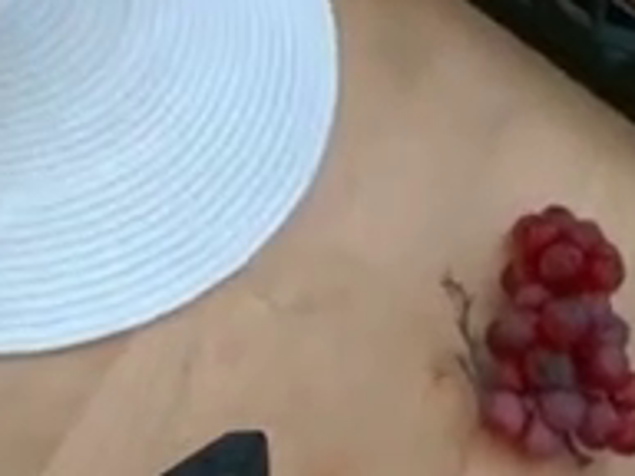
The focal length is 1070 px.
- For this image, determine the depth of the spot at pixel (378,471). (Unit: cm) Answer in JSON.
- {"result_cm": 40}
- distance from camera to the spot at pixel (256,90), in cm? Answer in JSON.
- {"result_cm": 47}
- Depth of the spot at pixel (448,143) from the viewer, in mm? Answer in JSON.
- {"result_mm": 515}
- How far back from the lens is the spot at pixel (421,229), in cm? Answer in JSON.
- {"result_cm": 48}
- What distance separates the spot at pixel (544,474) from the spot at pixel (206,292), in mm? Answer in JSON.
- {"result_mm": 159}
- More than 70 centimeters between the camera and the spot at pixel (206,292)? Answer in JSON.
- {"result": false}
